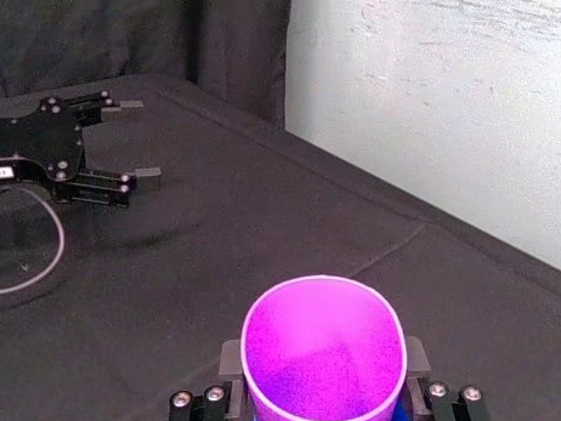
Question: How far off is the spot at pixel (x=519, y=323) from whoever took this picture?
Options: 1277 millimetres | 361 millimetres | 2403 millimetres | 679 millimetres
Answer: 361 millimetres

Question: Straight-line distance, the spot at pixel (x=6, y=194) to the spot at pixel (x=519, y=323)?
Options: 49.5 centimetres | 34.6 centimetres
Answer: 49.5 centimetres

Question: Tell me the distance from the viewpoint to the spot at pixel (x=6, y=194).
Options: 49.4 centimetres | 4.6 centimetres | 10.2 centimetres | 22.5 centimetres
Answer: 49.4 centimetres

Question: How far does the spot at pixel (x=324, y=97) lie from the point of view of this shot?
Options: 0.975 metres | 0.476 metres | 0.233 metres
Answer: 0.975 metres

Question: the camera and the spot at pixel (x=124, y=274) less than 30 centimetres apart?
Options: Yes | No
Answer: No

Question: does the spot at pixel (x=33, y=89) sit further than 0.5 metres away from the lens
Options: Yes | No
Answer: Yes

